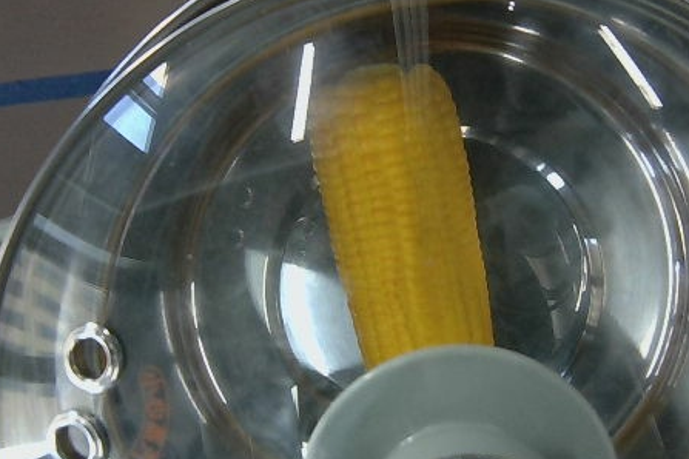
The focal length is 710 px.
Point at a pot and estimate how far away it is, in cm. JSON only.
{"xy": [686, 230], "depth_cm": 25.4}
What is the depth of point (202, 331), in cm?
24.4
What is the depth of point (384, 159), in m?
0.219
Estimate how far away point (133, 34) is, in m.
0.301
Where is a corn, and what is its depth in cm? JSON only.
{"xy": [392, 165], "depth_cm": 21.9}
